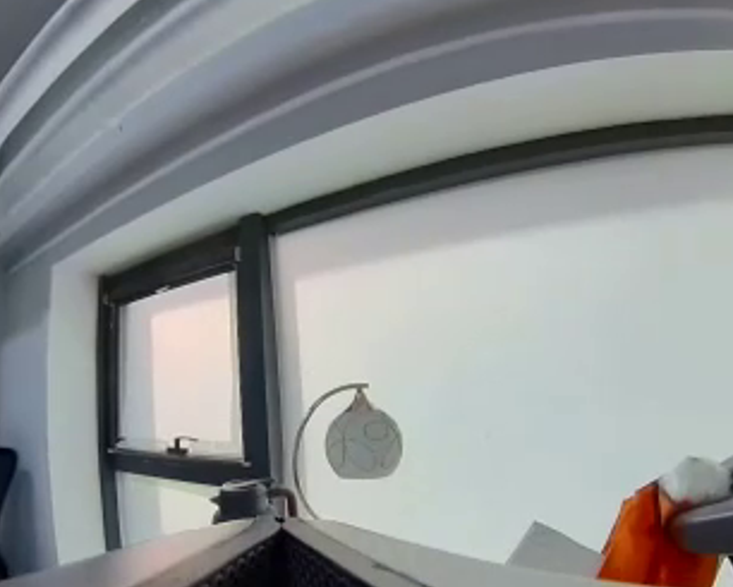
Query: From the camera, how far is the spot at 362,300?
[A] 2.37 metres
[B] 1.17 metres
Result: B
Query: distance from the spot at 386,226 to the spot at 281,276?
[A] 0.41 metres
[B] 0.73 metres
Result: A
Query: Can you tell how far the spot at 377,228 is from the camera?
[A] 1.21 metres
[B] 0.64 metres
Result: A
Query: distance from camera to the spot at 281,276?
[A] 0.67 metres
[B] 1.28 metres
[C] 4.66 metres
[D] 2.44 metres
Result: B
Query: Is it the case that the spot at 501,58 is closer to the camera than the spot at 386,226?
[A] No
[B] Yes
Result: B
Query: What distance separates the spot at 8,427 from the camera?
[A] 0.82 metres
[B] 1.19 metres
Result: B
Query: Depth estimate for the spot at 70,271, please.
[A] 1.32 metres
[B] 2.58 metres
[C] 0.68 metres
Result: A
